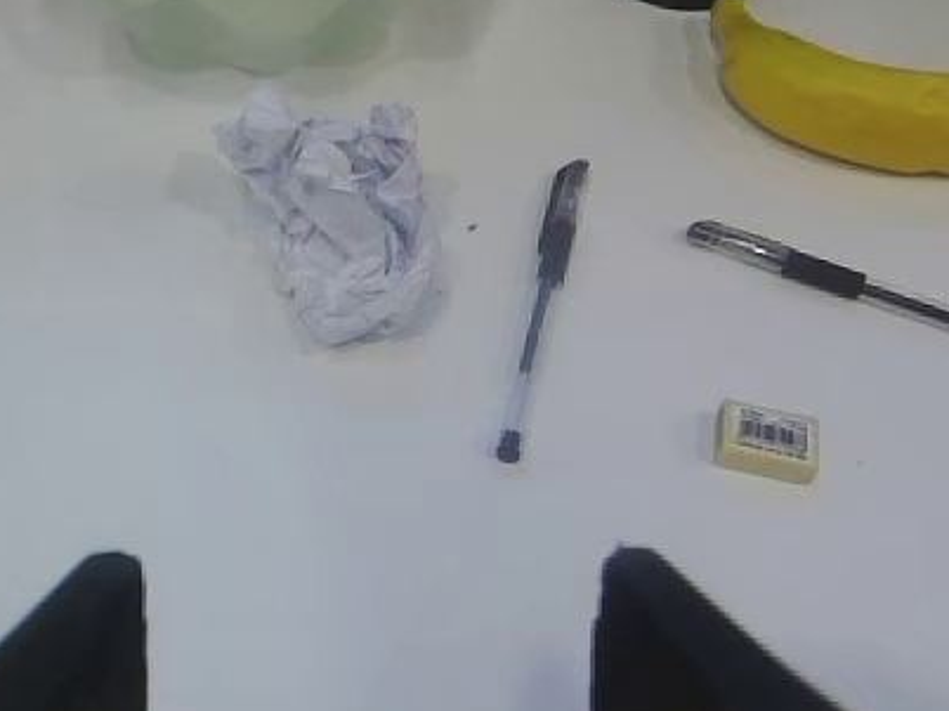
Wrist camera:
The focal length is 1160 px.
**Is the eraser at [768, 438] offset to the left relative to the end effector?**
no

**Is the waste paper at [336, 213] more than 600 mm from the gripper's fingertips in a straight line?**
no

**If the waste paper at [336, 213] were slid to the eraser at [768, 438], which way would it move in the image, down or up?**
down

